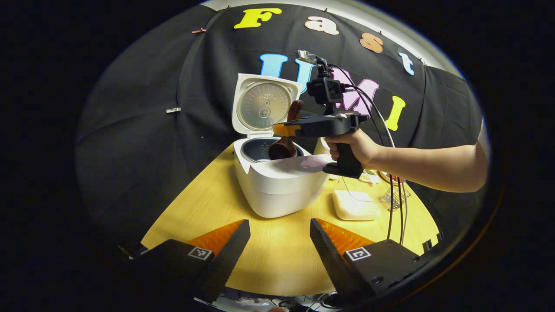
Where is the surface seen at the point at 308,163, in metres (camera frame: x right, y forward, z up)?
(0.069, 0.318, -0.013)

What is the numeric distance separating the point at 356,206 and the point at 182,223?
0.53 meters

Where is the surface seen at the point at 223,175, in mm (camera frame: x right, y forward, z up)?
(-217, 506, -73)

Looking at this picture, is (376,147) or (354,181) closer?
(376,147)

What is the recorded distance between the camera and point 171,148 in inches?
25.77

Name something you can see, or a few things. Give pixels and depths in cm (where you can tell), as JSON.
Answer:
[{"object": "rice cooker", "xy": [277, 182], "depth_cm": 26.6}, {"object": "wooden spoon", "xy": [284, 147]}, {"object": "wooden table", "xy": [204, 208], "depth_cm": 34.5}, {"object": "white container", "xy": [355, 203], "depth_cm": 38.7}]

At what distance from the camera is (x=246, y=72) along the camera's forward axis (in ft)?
2.03

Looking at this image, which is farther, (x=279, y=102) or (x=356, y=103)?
(x=356, y=103)

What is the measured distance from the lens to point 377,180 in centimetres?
61.1

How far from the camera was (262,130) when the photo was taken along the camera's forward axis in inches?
20.09

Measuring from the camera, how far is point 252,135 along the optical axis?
0.50m

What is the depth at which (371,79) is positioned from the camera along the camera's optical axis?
0.57 metres

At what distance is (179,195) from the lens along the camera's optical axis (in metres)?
0.36

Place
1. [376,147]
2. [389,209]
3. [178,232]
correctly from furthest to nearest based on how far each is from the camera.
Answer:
[389,209] > [178,232] > [376,147]

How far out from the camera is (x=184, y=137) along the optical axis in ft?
2.34

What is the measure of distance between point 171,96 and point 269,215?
0.85 meters

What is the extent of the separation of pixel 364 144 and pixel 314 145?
64.9cm

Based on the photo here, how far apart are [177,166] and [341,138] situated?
91.7 cm
